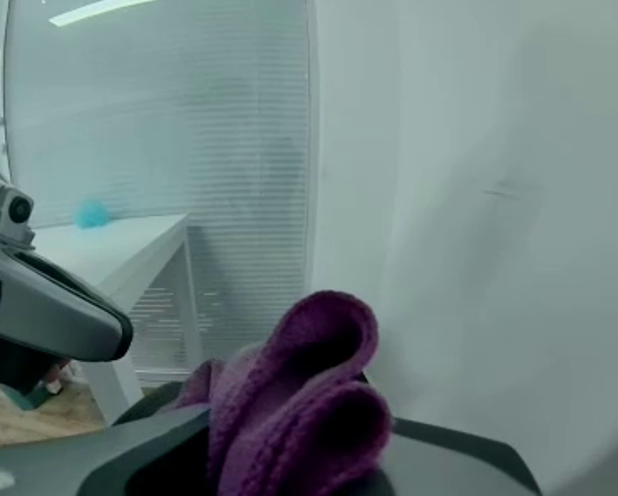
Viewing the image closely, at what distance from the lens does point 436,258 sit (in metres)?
0.716

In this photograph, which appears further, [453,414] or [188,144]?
[188,144]

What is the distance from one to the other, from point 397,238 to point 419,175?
0.229 m

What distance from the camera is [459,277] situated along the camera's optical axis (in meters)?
0.627

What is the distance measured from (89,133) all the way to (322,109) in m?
0.757

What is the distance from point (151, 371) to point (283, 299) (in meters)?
0.632

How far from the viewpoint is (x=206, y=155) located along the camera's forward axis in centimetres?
72.8

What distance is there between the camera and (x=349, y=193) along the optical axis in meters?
0.845

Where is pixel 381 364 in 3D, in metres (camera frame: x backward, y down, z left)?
(-0.959, 0.454, -0.303)

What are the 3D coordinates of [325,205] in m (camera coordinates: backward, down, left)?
(-0.841, -0.139, -0.056)

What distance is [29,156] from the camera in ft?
1.840

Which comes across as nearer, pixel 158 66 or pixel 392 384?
pixel 158 66

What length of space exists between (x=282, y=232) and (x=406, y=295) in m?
0.464

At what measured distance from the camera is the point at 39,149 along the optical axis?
1.867 feet

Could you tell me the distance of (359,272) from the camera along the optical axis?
0.924m

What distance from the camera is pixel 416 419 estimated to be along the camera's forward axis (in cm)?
70.5

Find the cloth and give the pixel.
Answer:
[293,409]

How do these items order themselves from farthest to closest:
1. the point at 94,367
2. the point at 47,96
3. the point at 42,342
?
the point at 47,96
the point at 94,367
the point at 42,342
